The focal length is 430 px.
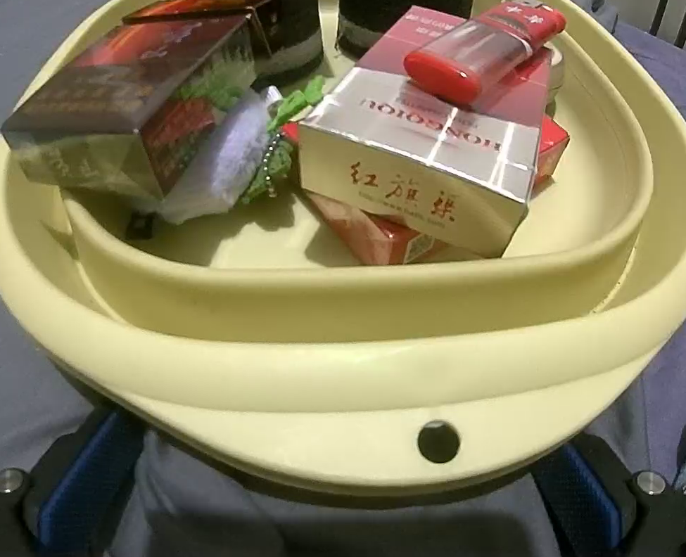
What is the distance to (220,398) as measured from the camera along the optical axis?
0.200 feet

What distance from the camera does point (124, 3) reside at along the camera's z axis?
6.06 inches

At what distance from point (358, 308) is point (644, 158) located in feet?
0.382

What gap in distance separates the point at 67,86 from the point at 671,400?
193mm

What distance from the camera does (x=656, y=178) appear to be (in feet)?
0.376

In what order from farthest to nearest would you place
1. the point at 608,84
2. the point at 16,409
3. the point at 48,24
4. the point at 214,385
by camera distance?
the point at 48,24 → the point at 608,84 → the point at 16,409 → the point at 214,385

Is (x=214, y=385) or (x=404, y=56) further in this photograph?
(x=404, y=56)

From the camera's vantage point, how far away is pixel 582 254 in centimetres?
8.5

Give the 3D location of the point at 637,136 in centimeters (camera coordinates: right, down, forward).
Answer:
(10.7, -5.0, 12.2)

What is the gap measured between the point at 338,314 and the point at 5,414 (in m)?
0.095

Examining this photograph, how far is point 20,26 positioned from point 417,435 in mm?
376

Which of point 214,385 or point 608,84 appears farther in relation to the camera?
point 608,84

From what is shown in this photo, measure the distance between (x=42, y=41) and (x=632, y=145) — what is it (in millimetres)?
332

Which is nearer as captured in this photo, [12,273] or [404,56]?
[12,273]

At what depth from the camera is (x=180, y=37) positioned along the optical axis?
9.8cm

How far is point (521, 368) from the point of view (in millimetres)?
62

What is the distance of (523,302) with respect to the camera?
0.086 m

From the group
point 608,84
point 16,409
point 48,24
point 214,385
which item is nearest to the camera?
point 214,385

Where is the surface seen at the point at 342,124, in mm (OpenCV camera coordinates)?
(0, -35, 94)

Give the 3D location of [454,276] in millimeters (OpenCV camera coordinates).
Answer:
(21, 0, 80)

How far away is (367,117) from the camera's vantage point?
9.6cm

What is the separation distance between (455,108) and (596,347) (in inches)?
2.59

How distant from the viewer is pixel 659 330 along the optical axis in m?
0.067
